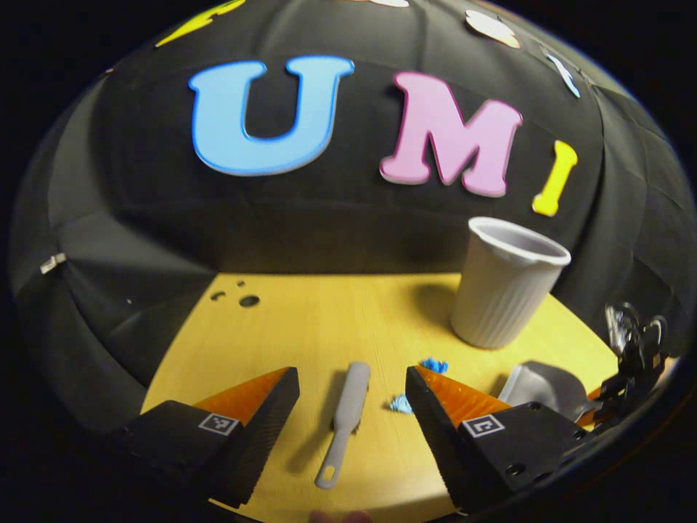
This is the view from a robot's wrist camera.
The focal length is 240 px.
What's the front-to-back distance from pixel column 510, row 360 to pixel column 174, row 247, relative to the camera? About 89 millimetres.
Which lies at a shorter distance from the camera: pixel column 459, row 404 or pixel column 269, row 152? Pixel column 459, row 404.
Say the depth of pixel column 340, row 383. About 325 millimetres.
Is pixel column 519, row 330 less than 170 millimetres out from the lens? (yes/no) No.
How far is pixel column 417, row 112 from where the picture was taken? About 337 millimetres.
